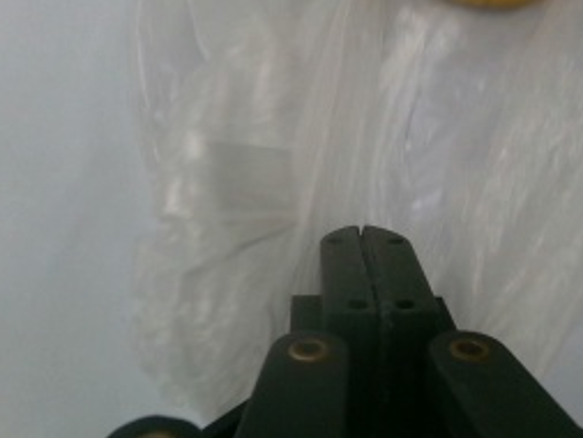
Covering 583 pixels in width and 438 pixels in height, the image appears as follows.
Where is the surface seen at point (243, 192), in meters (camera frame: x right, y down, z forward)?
(-0.011, -0.006, 0.113)

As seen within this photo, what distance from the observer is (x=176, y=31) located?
5.10 inches

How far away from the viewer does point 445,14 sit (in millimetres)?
127

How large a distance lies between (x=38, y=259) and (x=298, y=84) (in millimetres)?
76

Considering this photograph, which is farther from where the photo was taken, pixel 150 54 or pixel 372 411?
pixel 150 54

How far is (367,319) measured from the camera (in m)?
0.08

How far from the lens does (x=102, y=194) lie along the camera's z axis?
0.13 metres

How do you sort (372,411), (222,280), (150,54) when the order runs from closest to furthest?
1. (372,411)
2. (222,280)
3. (150,54)

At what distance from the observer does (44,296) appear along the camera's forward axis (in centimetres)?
12.0

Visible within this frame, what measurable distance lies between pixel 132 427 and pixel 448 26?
0.12 meters

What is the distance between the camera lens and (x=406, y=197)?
0.12 m

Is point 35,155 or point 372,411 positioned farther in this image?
point 35,155

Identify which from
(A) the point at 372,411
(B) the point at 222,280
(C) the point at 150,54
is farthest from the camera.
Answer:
(C) the point at 150,54

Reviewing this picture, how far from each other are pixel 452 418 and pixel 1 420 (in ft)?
0.33

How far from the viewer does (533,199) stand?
0.11 metres

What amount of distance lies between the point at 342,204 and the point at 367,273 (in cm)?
3.1

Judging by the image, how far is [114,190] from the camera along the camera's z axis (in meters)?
0.13

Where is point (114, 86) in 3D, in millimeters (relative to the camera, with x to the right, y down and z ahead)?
(-46, -35, 134)

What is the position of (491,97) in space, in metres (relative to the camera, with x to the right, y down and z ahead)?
(0.050, -0.030, 0.123)

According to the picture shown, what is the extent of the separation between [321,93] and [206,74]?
0.093ft

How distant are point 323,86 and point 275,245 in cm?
4.1

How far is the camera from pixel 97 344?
11.7 centimetres
